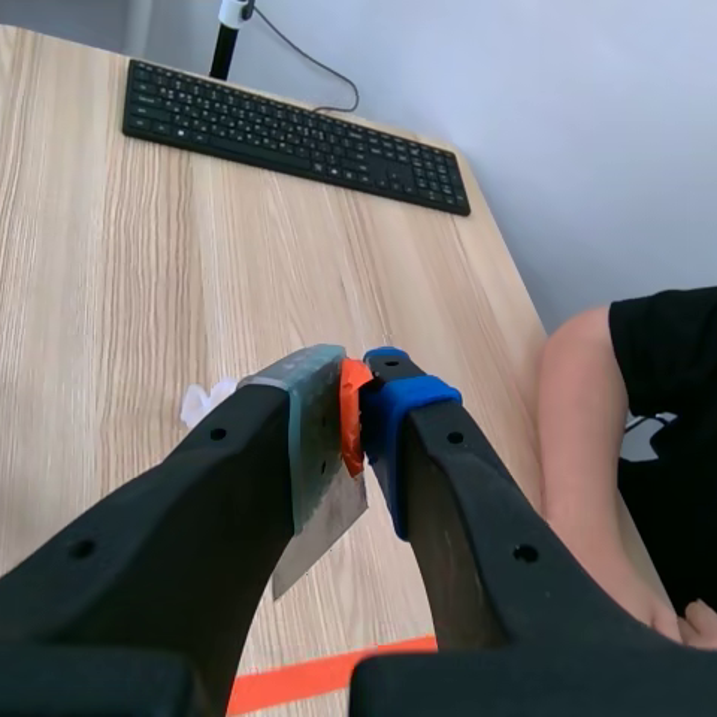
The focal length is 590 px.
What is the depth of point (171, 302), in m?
0.489
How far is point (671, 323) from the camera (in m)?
0.563
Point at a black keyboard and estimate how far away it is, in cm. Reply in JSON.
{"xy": [181, 111], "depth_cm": 61.5}
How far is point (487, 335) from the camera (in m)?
0.643
